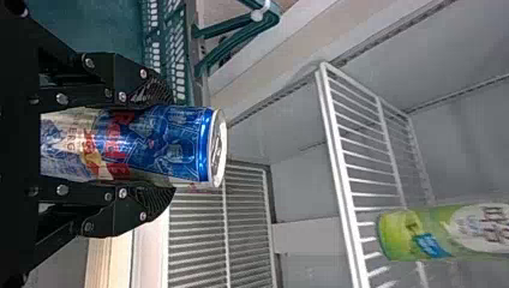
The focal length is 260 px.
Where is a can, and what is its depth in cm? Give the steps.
Location: (461, 231)
Opposite edges: (442, 206), (443, 257)
Apparent size = √((443 − 442)² + (257 − 206)²) = 51 px
Real size ≈ 5.0 cm
Distance = focal length × real size / apparent size = 260 × 5.0 / 51 = 25.5 cm
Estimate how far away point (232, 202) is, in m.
0.744
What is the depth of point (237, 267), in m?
0.685
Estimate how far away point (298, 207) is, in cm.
76.8
